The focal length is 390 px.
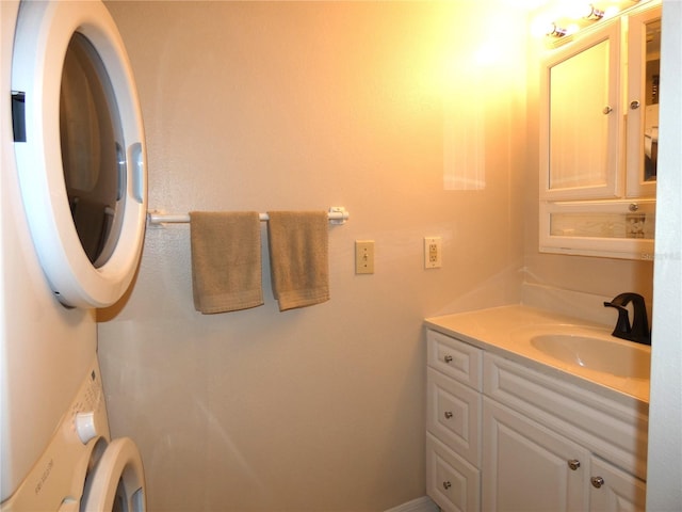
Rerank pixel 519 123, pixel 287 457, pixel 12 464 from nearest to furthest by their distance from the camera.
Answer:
pixel 12 464
pixel 287 457
pixel 519 123

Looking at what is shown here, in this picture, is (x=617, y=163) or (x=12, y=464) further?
(x=617, y=163)

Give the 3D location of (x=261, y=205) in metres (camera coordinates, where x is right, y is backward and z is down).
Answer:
(-0.26, -1.29, -0.17)

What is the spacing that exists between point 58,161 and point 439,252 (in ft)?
4.34

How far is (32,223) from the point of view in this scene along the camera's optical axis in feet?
1.60

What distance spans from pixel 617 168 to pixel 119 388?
1.63 metres

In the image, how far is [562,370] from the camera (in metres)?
0.99

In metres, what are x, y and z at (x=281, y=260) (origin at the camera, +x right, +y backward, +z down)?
(-0.19, -1.25, 0.02)

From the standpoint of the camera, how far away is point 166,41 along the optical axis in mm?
1149

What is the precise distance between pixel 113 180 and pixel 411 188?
1.03 metres

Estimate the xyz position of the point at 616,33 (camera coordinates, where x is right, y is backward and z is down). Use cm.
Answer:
(81, -115, -65)

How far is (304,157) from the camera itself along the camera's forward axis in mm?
1337

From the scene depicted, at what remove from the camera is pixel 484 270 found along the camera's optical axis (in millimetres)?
1689

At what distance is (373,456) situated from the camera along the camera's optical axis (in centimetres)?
151

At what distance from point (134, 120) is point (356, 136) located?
748 millimetres

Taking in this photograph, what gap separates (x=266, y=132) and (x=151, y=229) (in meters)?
0.47

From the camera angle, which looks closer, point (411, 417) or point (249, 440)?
point (249, 440)

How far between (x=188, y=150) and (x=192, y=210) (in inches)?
7.1

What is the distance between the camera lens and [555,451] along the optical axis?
40.2 inches

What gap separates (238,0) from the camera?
1.22m

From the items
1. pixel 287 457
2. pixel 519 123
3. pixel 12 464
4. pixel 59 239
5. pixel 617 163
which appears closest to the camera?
pixel 12 464

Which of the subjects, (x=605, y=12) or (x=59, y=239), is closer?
(x=59, y=239)

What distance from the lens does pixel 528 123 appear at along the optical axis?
1696 mm
